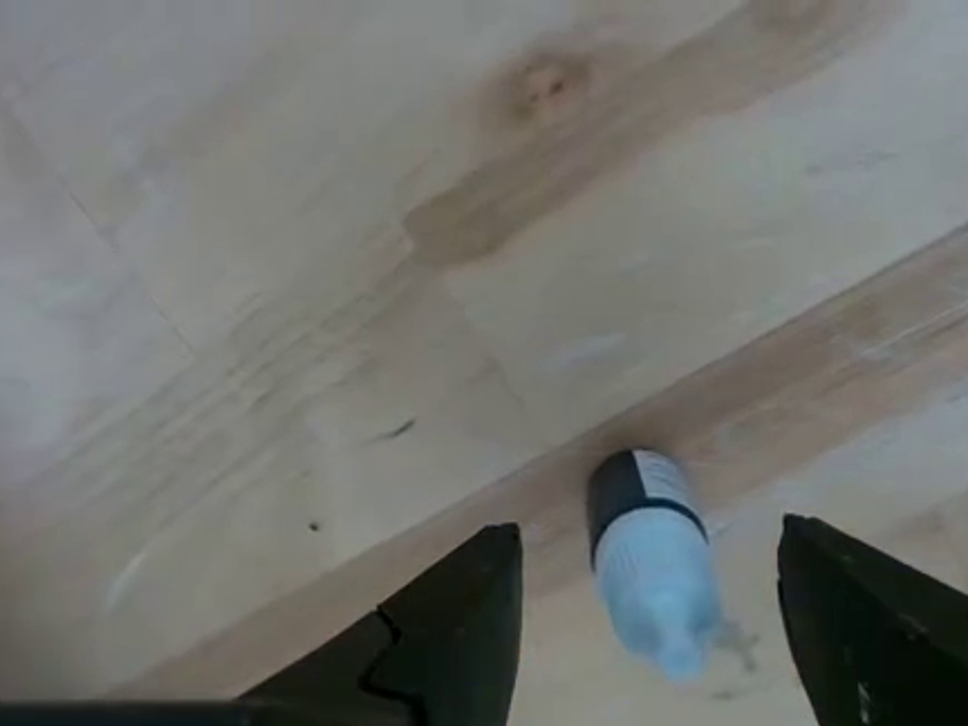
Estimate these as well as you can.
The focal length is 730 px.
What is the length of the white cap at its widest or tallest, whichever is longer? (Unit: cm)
~2.4 cm
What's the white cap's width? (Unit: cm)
~1.6 cm
